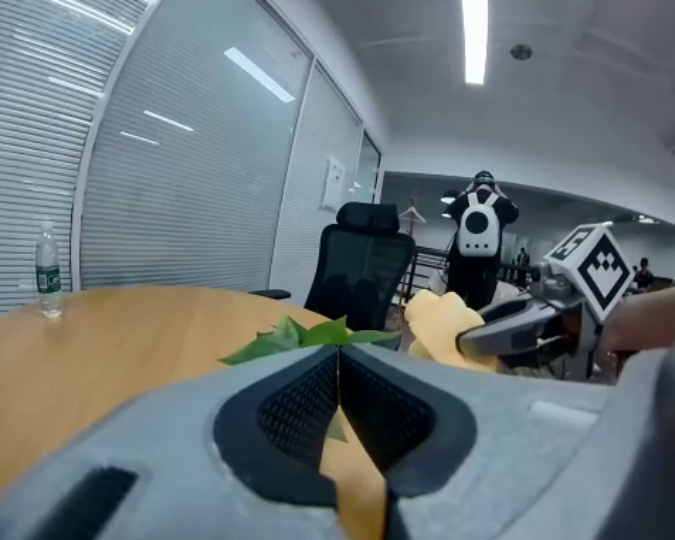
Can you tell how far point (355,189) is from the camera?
2.51m
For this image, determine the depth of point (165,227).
0.78m
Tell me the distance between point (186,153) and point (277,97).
0.73m
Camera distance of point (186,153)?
0.75m
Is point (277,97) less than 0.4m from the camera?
no
